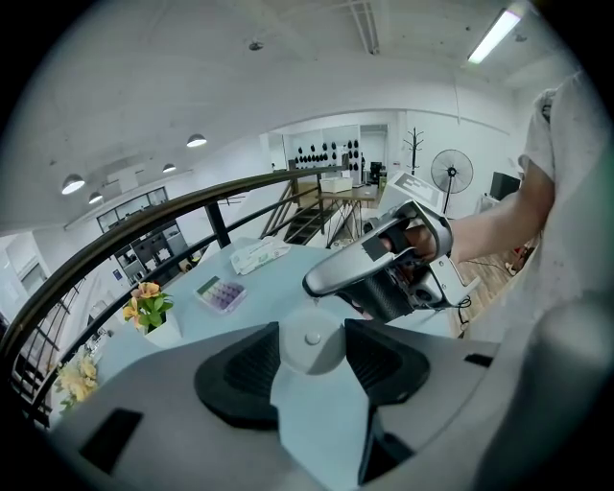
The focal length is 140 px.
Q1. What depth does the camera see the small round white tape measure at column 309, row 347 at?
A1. approximately 0.09 metres

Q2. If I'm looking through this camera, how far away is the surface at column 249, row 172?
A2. approximately 3.91 metres

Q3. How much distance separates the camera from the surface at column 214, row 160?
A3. approximately 3.93 metres

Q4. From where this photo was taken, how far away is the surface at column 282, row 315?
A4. approximately 0.29 metres

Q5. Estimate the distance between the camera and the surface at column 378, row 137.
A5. approximately 3.71 metres

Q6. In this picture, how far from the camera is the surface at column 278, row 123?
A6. approximately 2.87 metres

